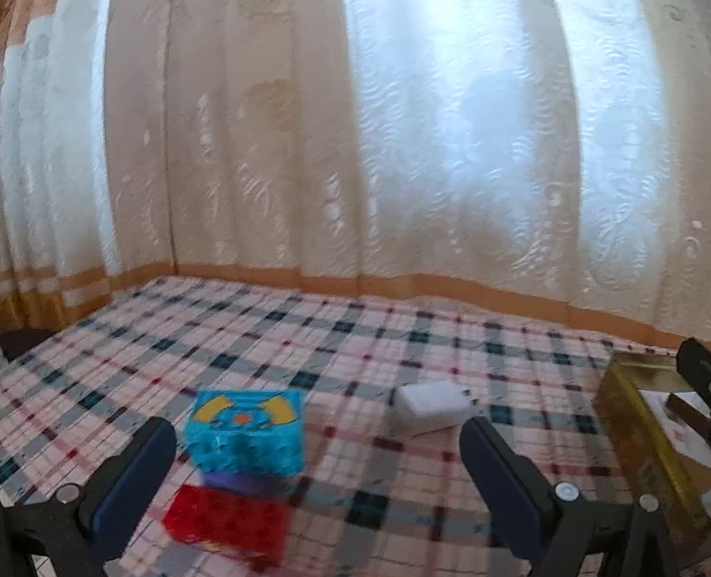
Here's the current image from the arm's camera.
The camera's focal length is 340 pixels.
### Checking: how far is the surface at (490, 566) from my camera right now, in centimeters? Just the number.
12.5

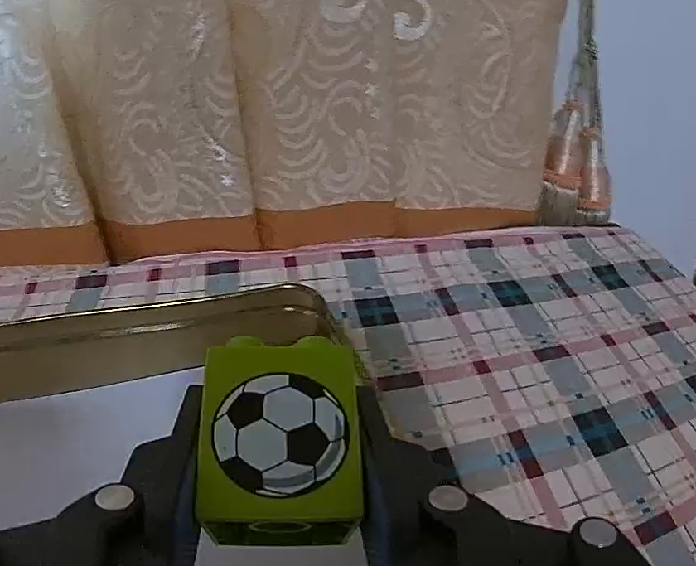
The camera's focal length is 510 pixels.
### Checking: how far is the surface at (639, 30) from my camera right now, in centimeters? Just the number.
34.9

